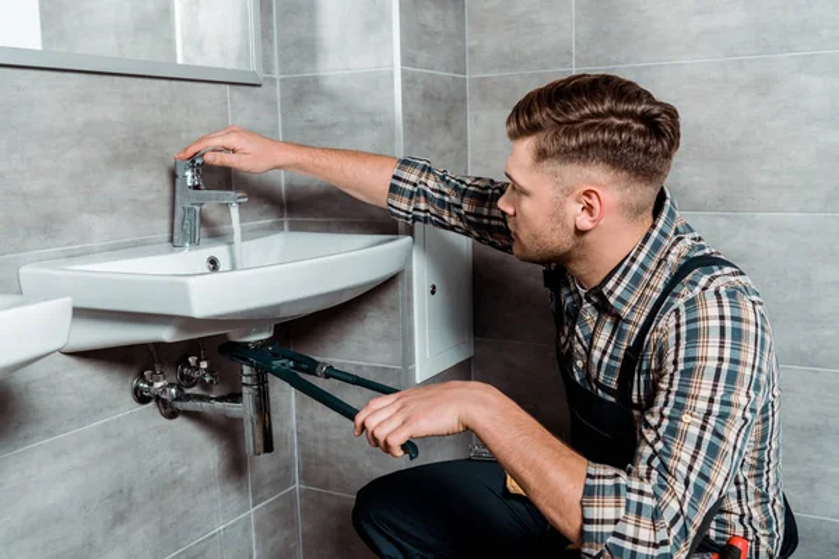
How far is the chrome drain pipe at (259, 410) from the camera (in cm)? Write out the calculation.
Endpoints: (253, 366), (260, 455)
Real span ≈ 17.2 cm
Span in the image = √((260 − 253)² + (455 − 366)²) = 89 px
Focal length ≈ 860 px
Distance from the camera = focal length × real span ÷ span in the image = 860 × 17.2 ÷ 89 = 166.2 cm
